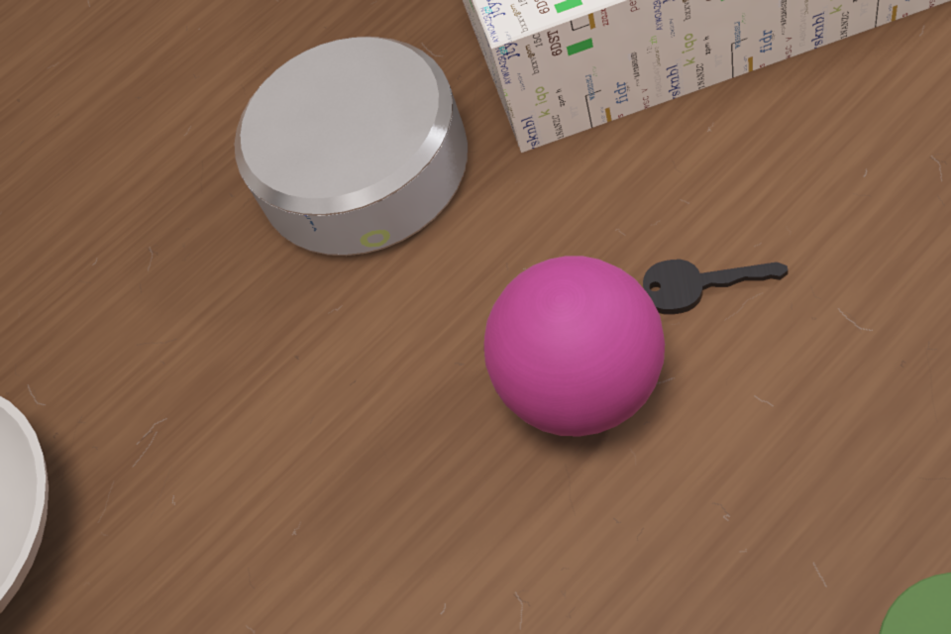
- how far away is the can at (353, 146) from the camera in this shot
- Approx. 16.4 in
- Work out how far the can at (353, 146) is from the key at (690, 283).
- Approx. 5.1 in
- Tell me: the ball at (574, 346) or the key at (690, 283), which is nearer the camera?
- The ball
